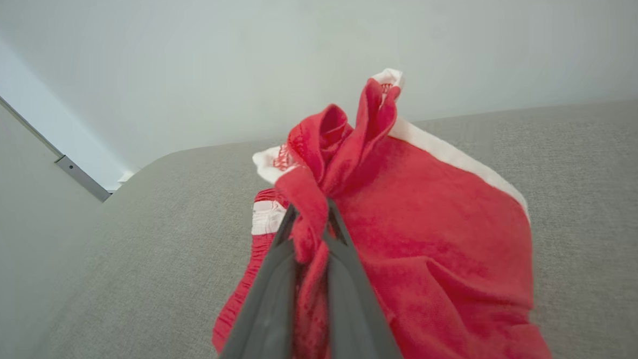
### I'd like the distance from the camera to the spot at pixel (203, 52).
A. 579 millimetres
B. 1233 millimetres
A.

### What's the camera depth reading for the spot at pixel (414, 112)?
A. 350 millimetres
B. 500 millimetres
B.

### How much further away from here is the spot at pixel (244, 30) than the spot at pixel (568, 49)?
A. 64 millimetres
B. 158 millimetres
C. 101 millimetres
B.

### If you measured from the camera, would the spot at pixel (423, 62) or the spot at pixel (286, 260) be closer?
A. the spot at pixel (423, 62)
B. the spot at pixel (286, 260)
B.

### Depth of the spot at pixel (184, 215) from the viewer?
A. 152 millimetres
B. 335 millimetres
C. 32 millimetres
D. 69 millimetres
B.

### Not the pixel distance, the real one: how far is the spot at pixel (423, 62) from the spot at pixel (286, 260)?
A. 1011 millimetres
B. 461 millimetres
B.

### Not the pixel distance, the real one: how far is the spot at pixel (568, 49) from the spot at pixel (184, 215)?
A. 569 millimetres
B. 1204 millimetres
A.

